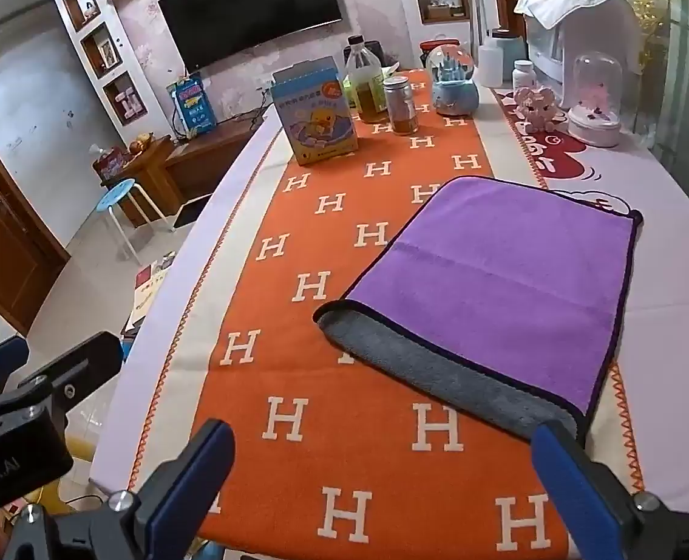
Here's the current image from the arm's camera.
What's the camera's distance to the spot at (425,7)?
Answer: 67.7 inches or so.
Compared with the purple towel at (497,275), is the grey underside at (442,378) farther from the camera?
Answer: Nope.
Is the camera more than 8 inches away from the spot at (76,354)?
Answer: Nope.
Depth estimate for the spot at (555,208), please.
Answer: The spot at (555,208) sits about 17.3 inches away.
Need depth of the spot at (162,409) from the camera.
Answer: Roughly 15.9 inches from the viewpoint.
